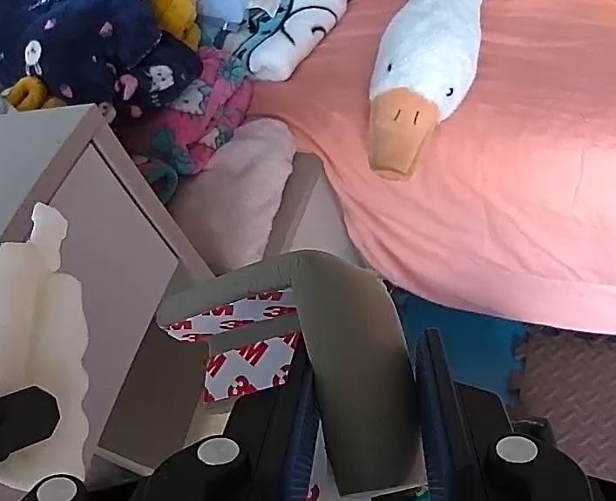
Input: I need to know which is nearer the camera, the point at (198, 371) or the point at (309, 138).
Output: the point at (198, 371)
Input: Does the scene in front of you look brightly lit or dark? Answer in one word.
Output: Bright
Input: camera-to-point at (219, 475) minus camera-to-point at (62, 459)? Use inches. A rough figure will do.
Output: -3 in
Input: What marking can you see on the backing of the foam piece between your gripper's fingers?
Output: The backing is white with red 3M logos printed on it.
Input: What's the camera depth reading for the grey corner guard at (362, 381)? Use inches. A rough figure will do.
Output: 4 in
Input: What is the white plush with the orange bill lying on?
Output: It is lying on the bed with the pink-orange sheet.
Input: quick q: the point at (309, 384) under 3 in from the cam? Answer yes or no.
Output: no
